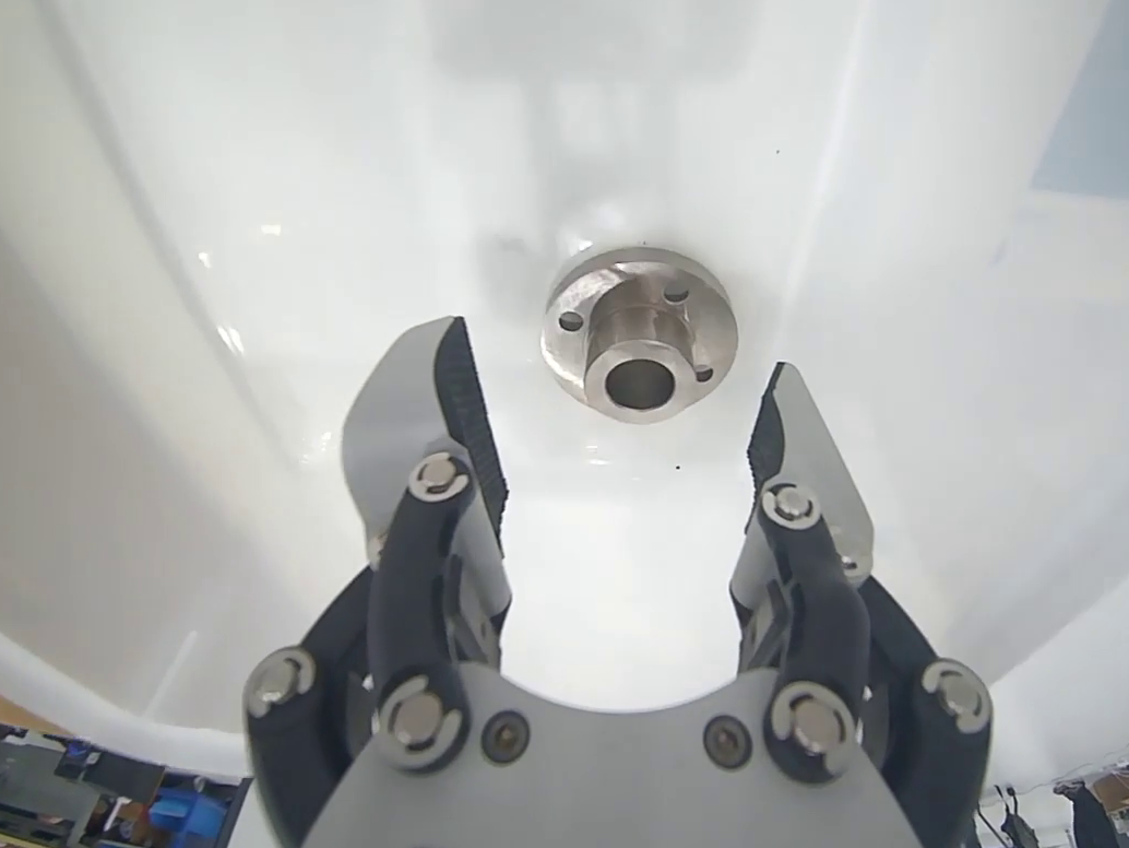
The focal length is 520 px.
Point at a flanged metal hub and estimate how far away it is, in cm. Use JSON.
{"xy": [639, 337], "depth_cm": 13.3}
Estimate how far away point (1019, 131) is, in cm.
11.7
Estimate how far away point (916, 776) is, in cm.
6.1
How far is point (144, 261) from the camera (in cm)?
14.3
